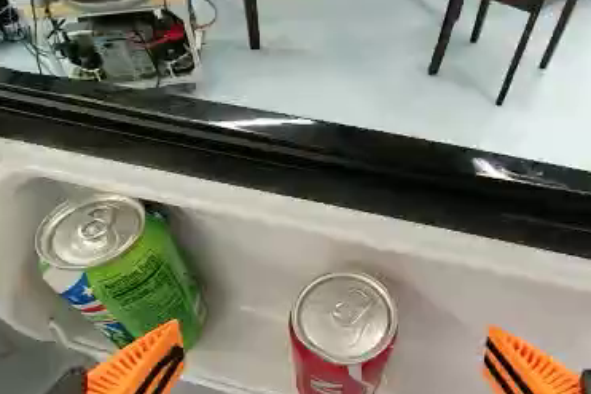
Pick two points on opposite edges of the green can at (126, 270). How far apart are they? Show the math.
Physical span ≈ 5.4 cm
Edges: (102, 303), (165, 220)
Span in the image = √((165 − 102)² + (303 − 220)²) = 104 px
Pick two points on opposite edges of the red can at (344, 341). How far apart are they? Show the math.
Physical span ≈ 5.0 cm
Edges: (291, 328), (389, 353)
Span in the image = √((389 − 291)² + (353 − 328)²) = 101 px
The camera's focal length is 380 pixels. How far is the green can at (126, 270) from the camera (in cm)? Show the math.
Distance from the camera = focal length × physical span / span in the image = 380 × 5.4 / 104 = 19.7 cm
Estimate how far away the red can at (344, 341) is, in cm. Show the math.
Distance from the camera = focal length × physical span / span in the image = 380 × 5.0 / 101 = 18.8 cm
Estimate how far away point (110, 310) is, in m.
0.205
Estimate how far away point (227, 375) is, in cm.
26.2
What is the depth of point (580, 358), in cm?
22.5
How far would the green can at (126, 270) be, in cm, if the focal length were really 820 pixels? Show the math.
Distance from the camera = focal length × physical span / span in the image = 820 × 5.4 / 104 = 42.6 cm
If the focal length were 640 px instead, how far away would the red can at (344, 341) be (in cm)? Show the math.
Distance from the camera = focal length × physical span / span in the image = 640 × 5.0 / 101 = 31.7 cm
